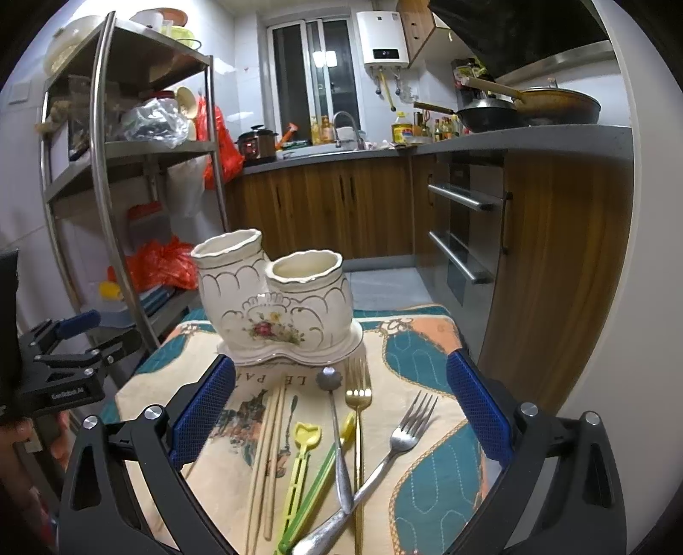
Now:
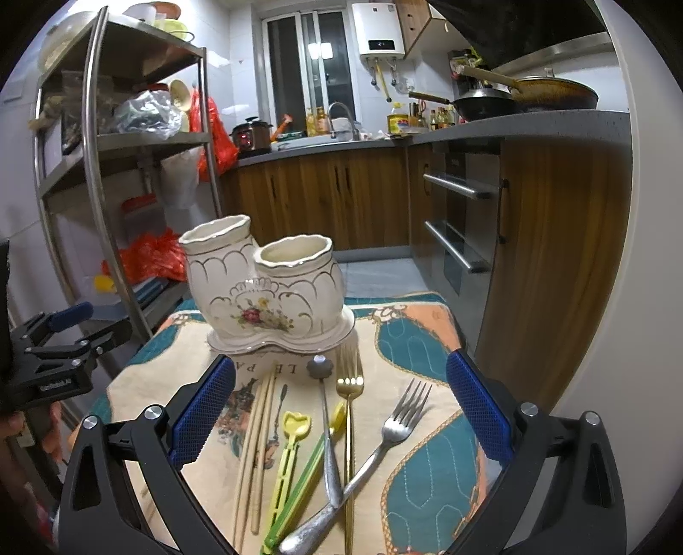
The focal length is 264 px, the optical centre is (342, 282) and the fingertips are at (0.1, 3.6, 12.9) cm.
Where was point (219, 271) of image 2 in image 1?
[231, 286]
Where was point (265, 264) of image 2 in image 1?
[277, 280]
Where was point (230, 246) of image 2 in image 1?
[243, 261]
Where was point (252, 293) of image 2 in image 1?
[264, 307]
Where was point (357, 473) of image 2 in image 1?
[367, 480]
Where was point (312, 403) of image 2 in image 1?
[322, 414]
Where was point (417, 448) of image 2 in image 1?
[423, 457]
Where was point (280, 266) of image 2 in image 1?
[292, 282]
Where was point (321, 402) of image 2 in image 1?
[330, 413]
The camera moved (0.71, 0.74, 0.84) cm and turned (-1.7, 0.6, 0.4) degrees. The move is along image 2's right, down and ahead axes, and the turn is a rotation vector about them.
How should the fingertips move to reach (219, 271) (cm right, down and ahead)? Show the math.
In image 1: (231, 286)
Lens distortion: small
With the camera's turn undone = (231, 286) rotated by (1.7, -0.6, -0.4) degrees = (228, 279)
Parallax in x = 228 - 219 = 9 px, too small to triangulate
Depth ~ 23.7 cm
Right of the camera ~ -12.0 cm
Down from the camera ~ -1.0 cm
From the fingertips = (right, down, depth) - fingertips = (-12.0, -1.0, 23.7) - (0.1, 3.6, 12.9) = (-12.1, -4.6, 10.8) cm
Would the fingertips close on that exact spot? no
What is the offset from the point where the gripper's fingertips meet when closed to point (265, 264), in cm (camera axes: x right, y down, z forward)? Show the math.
In image 1: (277, 280)
Lens distortion: small
With the camera's turn undone = (277, 280) rotated by (1.7, -0.6, -0.4) degrees = (274, 273)
Parallax in x = 274 - 265 = 9 px, too small to triangulate
Depth ~ 23.7 cm
Right of the camera ~ -7.1 cm
Down from the camera ~ -1.6 cm
From the fingertips = (right, down, depth) - fingertips = (-7.1, -1.6, 23.7) - (0.1, 3.6, 12.9) = (-7.2, -5.2, 10.8) cm
Would the fingertips close on that exact spot? no
